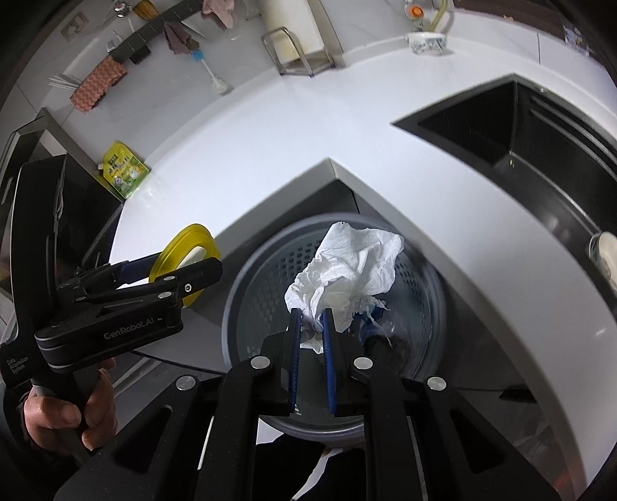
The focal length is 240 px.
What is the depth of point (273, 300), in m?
0.369
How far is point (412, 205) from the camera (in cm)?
18.9
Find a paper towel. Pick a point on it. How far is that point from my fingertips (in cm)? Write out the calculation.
Where the fingertips would meet: at (311, 328), depth: about 12.9 cm
Paper towel: at (352, 265), depth: about 14.9 cm
Ahead = object depth - fingertip depth = 14.9 - 12.9 = 2.0 cm
Right of the fingertips: about 2.6 cm
Down from the fingertips: about -3.5 cm
Distance = sqrt(ahead^2 + right^2 + down^2) = sqrt(2.0^2 + 2.6^2 + (-3.5)^2) = 4.8 cm
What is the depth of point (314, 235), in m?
0.325
